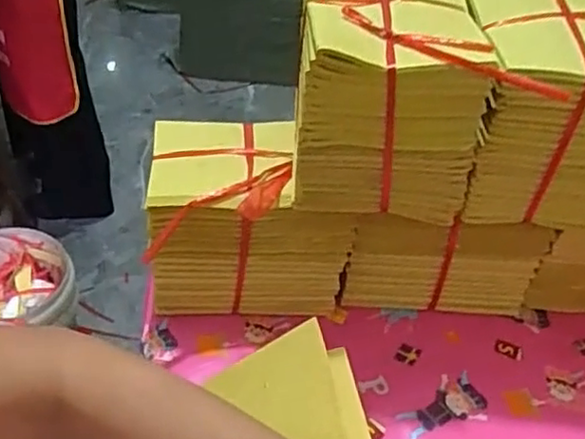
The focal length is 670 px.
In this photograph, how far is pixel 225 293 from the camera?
0.567 metres

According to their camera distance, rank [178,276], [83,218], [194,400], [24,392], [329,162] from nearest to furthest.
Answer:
[24,392] → [194,400] → [329,162] → [178,276] → [83,218]

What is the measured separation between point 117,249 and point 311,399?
4.199 feet

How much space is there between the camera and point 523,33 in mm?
482

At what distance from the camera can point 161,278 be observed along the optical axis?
55.0 cm

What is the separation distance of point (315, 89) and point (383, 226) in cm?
15.6

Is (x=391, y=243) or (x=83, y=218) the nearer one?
(x=391, y=243)

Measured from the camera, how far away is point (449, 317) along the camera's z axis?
60.9 cm

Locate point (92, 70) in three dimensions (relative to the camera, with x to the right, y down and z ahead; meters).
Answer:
(-0.722, -0.536, 2.370)

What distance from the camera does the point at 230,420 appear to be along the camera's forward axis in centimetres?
33.3

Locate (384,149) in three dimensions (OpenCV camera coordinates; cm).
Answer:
(6.1, -4.7, 45.7)

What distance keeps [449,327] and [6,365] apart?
0.405 m

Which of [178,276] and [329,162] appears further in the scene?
[178,276]

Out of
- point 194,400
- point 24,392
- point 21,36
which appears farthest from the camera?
point 21,36

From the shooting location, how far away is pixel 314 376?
18.75 inches

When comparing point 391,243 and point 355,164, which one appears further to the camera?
point 391,243

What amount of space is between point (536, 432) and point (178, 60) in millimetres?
1868

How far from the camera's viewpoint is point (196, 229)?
0.516 m

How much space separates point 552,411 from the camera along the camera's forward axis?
1.818ft

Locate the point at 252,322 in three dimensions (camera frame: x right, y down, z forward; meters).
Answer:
(-0.036, 0.091, 0.589)

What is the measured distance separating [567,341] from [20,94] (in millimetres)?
1215

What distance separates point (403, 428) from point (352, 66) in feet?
0.931

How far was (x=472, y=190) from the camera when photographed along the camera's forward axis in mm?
489
